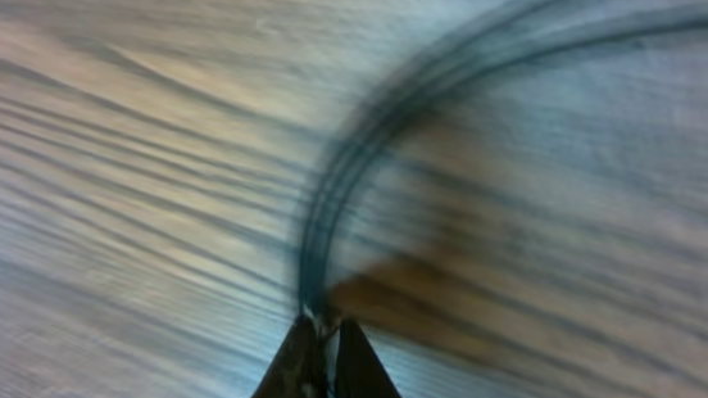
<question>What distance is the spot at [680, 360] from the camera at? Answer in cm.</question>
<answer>9.8</answer>
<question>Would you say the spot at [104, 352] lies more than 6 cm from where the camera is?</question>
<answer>yes</answer>
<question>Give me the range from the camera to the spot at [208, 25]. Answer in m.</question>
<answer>0.109</answer>
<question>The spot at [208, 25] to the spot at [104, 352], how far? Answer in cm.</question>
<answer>10.5</answer>
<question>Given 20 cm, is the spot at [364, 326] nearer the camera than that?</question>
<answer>yes</answer>
